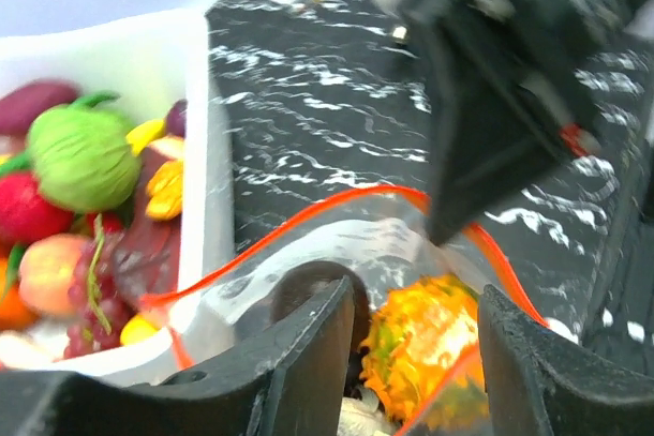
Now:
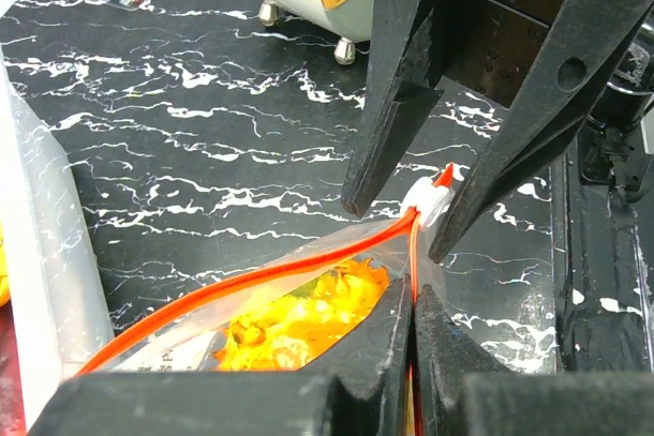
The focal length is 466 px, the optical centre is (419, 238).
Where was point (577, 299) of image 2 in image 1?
[606, 319]
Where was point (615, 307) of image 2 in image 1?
[640, 334]
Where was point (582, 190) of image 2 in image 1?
[639, 226]
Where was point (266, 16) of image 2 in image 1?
[399, 35]
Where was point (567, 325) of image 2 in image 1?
[591, 339]
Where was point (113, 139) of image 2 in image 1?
[263, 116]
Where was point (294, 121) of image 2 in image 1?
[401, 124]
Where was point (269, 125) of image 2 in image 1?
[380, 124]
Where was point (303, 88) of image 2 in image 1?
[414, 98]
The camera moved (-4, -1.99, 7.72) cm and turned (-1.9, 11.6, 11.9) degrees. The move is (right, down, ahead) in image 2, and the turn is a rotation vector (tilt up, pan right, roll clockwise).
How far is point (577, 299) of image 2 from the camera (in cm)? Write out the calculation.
Same point in image 1: (606, 319)
Lens distortion: small
With the camera's turn undone = (606, 319) rotated by (1.9, -11.6, -11.9) degrees = (514, 271)
Shift in x = 514 − 577 = -63 px
Pixels from centre = 514 − 419 = 95 px
Depth = (focal length × move right − pixels from centre × move ahead) ÷ shift = (466 × (-4) − 95 × 7.72) ÷ (-63) = (-1864 − 733.4) ÷ (-63) = -2597.4 ÷ (-63) = 41.2 cm
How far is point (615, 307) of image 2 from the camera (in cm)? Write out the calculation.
Same point in image 1: (640, 334)
Lens distortion: small
With the camera's turn undone = (640, 334) rotated by (1.9, -11.6, -11.9) degrees = (545, 277)
Shift in x = 545 − 615 = -70 px
Pixels from centre = 545 − 419 = 126 px
Depth = (focal length × move right − pixels from centre × move ahead) ÷ shift = (466 × (-4) − 126 × 7.72) ÷ (-70) = (-1864 − 972.72) ÷ (-70) = -2836.72 ÷ (-70) = 40.5 cm
